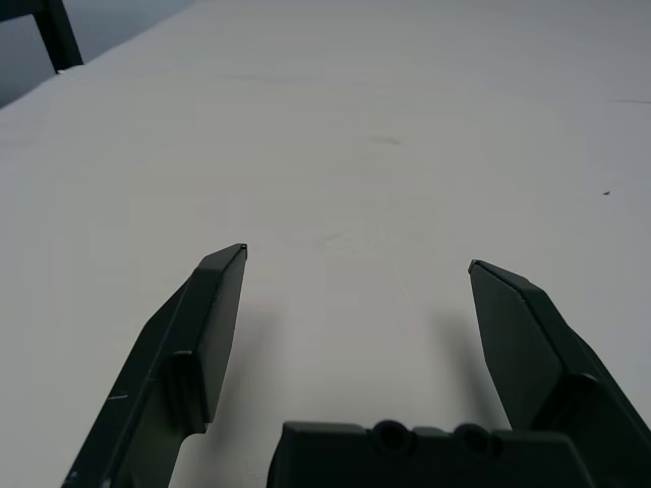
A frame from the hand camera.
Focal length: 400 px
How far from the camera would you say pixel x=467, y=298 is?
approx. 0.169 meters

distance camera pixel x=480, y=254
approx. 0.188 meters

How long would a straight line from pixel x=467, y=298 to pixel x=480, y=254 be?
approx. 0.030 meters

